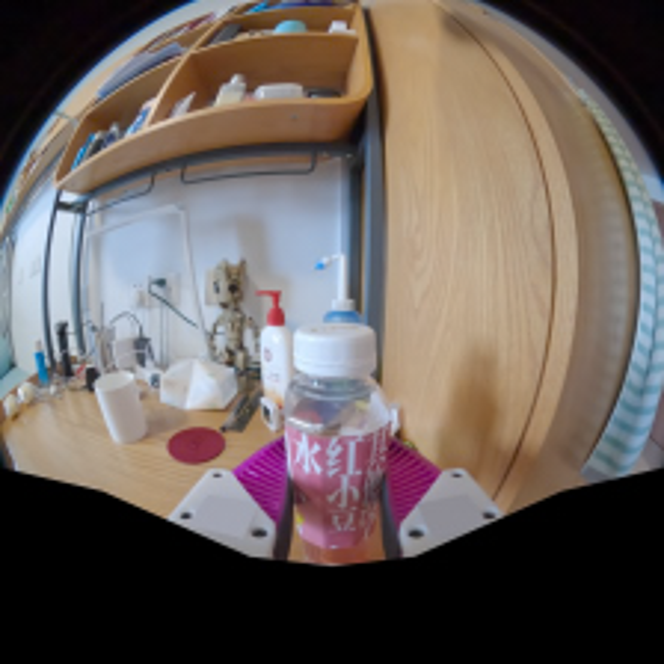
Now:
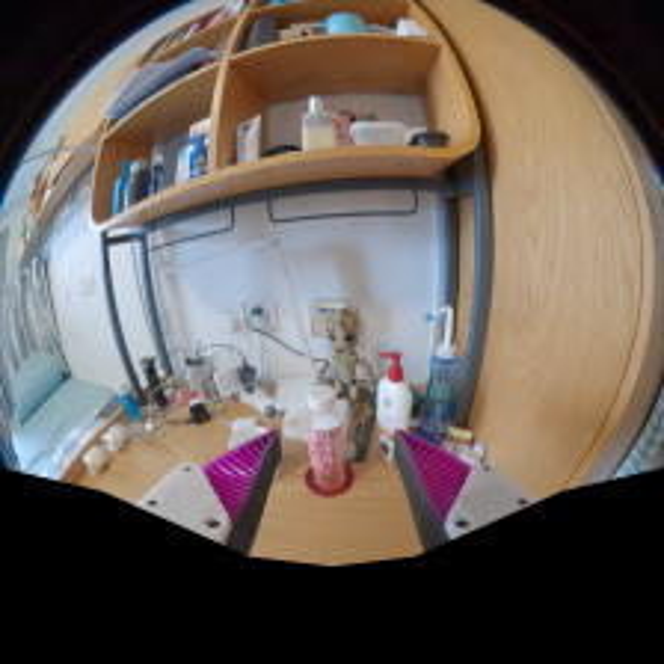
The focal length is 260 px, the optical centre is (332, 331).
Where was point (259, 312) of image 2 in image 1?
[161, 283]
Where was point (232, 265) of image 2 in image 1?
[146, 237]
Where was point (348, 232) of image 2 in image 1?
[253, 204]
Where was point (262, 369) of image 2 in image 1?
[161, 349]
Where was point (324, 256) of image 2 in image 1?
[228, 227]
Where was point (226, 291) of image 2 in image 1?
[137, 264]
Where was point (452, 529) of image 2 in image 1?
on the gripper
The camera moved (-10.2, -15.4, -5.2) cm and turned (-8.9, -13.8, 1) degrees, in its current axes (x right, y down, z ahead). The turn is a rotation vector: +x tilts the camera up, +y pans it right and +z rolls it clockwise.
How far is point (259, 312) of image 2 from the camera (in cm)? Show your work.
In image 1: (161, 283)
Lens distortion: too large to triangulate
Estimated depth: about 65.2 cm
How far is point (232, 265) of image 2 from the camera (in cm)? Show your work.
In image 1: (146, 237)
Lens distortion: too large to triangulate
Estimated depth: about 63.0 cm
